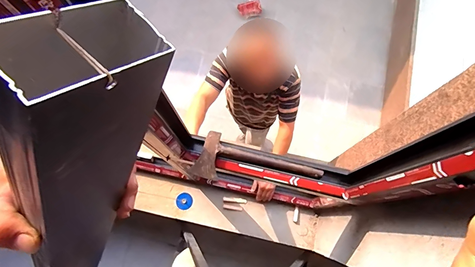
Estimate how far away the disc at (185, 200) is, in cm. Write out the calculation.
Edges: (184, 192), (184, 210)
Actual size ≈ 4.8 cm
Size in the image = 210 − 192 = 18 px
Focal length ≈ 310 px
Depth = focal length × actual size ÷ size in the image = 310 × 4.8 ÷ 18 = 82.7 cm
